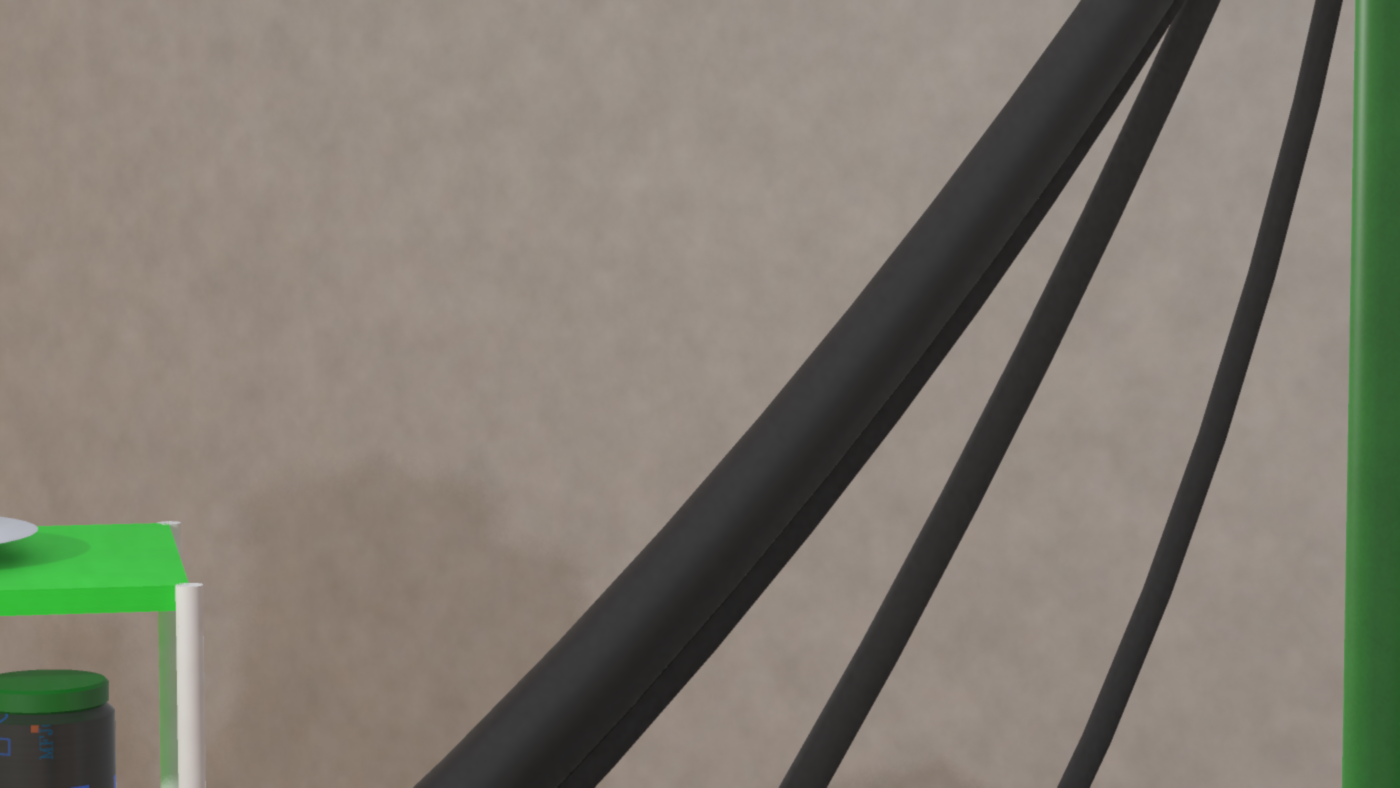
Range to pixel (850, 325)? About 18.6 inches
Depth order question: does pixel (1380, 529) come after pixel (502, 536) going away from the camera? No
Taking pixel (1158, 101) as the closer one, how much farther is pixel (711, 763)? About 127.7 inches
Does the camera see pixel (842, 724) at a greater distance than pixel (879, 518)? No
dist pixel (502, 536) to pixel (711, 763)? About 14.3 inches
